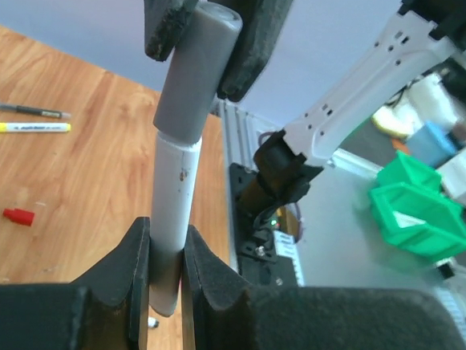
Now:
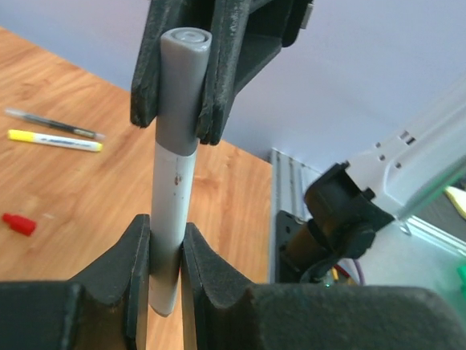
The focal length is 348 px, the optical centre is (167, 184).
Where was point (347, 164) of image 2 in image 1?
[284, 132]
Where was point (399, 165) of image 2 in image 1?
[322, 133]
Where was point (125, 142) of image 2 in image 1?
[90, 117]
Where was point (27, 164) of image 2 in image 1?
[8, 155]
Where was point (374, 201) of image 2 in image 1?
[306, 162]
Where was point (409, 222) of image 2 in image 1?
[334, 155]
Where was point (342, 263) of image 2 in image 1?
[285, 206]
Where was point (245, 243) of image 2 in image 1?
[206, 198]
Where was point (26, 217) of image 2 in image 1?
[22, 208]
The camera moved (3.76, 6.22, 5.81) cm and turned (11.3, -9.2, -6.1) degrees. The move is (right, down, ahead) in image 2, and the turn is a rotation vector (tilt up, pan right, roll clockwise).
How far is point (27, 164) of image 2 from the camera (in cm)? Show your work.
In image 1: (8, 155)
Lens distortion: small
Corrected for the turn = (8, 155) rotated by (-11.3, 9.2, 6.1) degrees = (72, 211)
Disparity in y = 211 − 164 = 47 px
Pixels from centre = 211 − 184 = 27 px
Depth = (focal length × move down − pixels from centre × move ahead) ÷ disparity = (348 × 6.22 − 27 × 5.81) ÷ 47 = (2164.56 − 156.87) ÷ 47 = 2007.69 ÷ 47 = 42.7 cm
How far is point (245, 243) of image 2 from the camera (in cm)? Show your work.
In image 1: (206, 198)
Lens distortion: small
Corrected for the turn = (206, 198) rotated by (-11.3, 9.2, 6.1) degrees = (261, 277)
Disparity in y = 277 − 243 = 34 px
Pixels from centre = 277 − 184 = 93 px
Depth = (focal length × move down − pixels from centre × move ahead) ÷ disparity = (348 × 6.22 − 93 × 5.81) ÷ 34 = (2164.56 − 540.33) ÷ 34 = 1624.23 ÷ 34 = 47.8 cm
